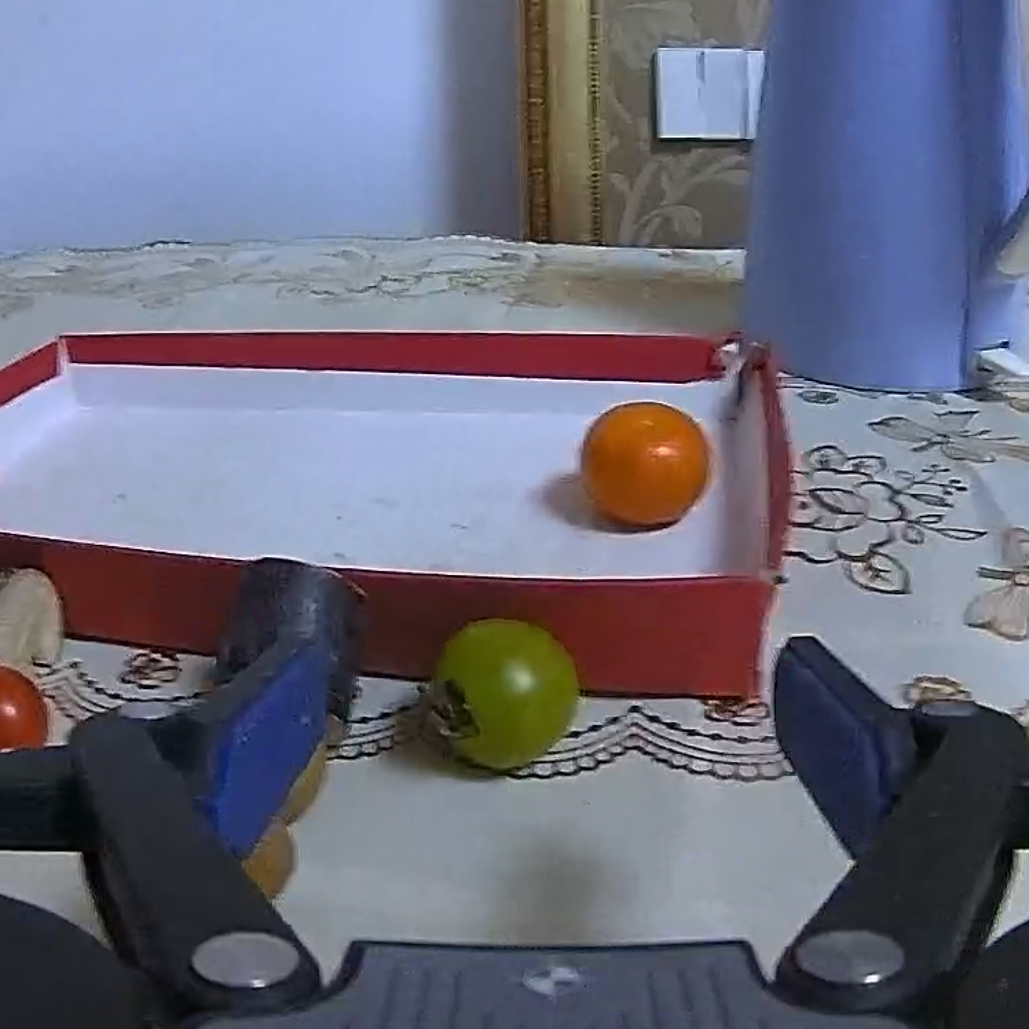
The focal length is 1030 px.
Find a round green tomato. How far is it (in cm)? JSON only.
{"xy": [504, 683], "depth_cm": 22.0}
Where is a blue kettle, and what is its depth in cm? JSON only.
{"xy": [908, 198], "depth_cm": 43.4}
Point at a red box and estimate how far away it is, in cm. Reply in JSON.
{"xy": [412, 465], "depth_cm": 38.6}
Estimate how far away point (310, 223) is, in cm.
108.2
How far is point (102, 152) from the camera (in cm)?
103.8
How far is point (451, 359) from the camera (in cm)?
42.8
